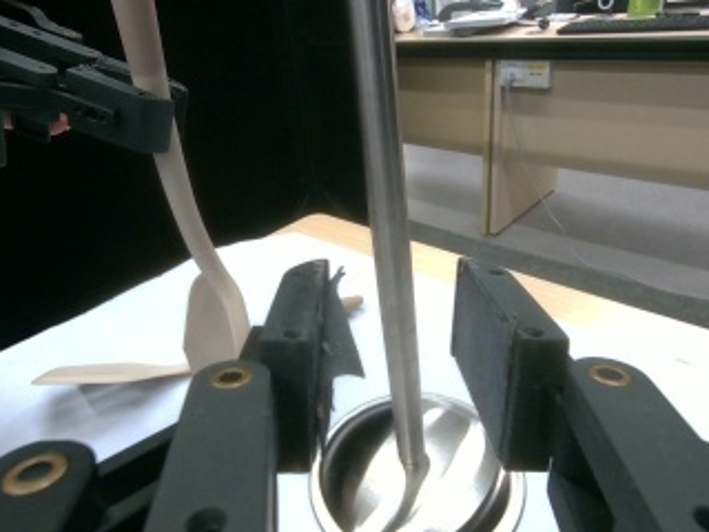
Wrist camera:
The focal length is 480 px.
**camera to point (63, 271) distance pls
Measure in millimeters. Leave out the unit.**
963

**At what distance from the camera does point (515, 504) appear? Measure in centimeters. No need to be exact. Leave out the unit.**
31

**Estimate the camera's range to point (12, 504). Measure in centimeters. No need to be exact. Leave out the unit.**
5

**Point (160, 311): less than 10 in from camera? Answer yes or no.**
No

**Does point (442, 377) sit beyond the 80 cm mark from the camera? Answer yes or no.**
No

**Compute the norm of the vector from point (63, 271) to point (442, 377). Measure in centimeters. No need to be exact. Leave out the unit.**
86

